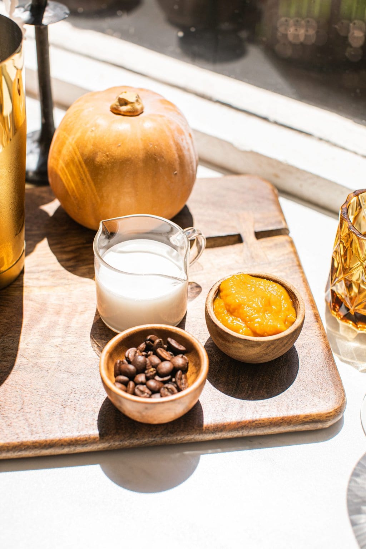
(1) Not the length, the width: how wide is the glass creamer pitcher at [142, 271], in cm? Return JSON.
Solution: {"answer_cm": 8.1}
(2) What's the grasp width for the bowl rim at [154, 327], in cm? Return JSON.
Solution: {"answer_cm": 8.0}
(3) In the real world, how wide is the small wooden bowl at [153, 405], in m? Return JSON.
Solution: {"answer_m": 0.078}
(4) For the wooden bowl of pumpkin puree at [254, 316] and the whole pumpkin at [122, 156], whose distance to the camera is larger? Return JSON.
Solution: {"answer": "whole pumpkin"}
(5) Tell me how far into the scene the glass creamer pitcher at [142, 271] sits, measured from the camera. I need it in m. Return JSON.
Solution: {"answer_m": 0.683}
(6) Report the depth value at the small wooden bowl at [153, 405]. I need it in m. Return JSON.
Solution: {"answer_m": 0.578}
